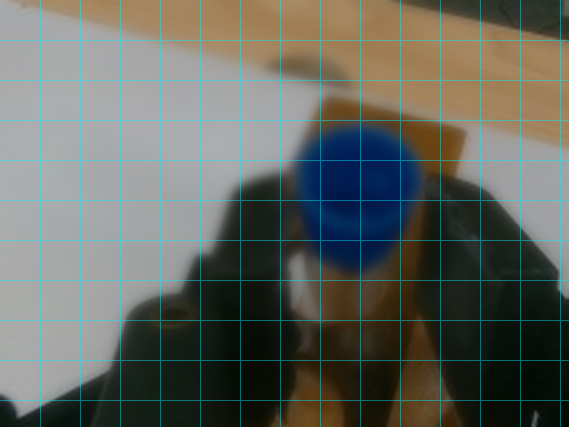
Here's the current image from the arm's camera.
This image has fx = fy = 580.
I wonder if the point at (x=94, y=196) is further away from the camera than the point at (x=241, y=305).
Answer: Yes
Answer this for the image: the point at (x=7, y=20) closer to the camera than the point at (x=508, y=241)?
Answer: No
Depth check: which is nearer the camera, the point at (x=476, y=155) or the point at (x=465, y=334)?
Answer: The point at (x=465, y=334)
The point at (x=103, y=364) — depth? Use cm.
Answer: About 19.3 cm
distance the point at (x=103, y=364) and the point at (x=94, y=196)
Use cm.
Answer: About 7.0 cm
